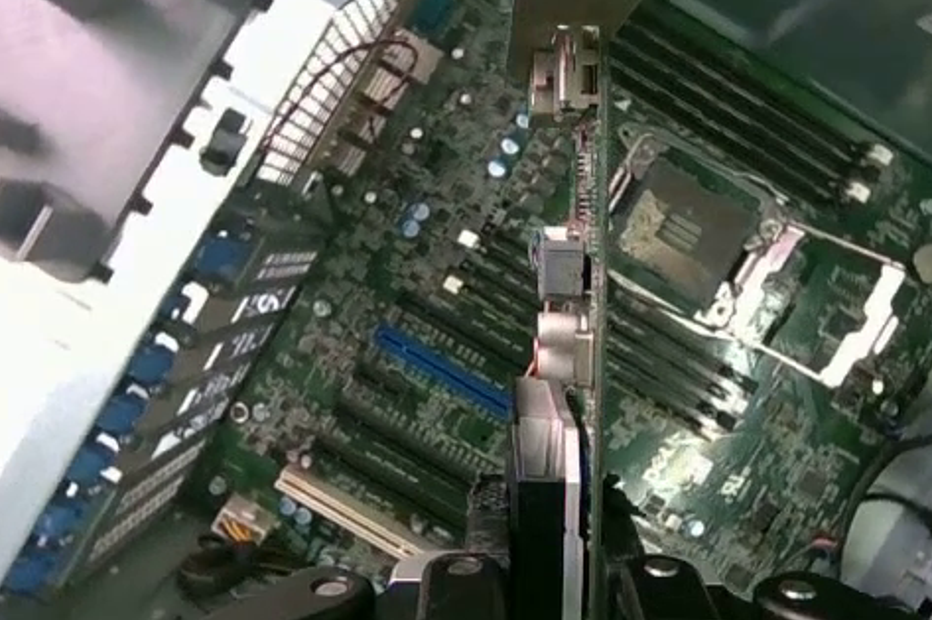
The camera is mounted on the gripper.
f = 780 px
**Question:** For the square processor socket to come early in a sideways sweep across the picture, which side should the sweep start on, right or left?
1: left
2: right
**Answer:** 2: right

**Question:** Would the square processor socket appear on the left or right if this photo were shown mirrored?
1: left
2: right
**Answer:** 1: left

